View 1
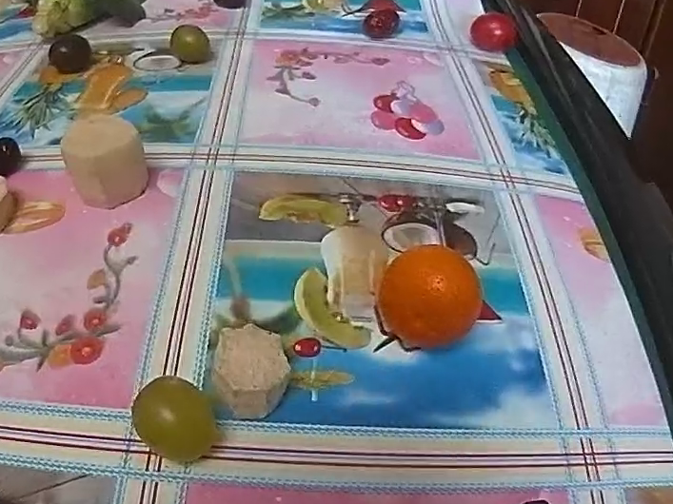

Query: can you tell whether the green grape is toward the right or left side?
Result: Left.
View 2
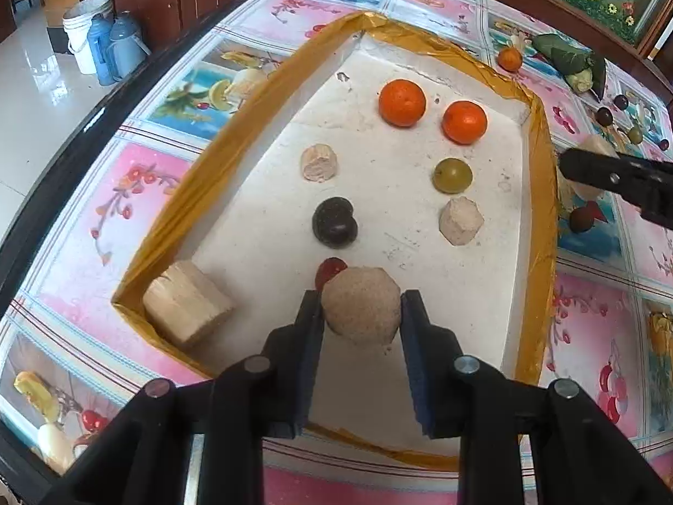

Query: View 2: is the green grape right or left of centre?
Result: Right.
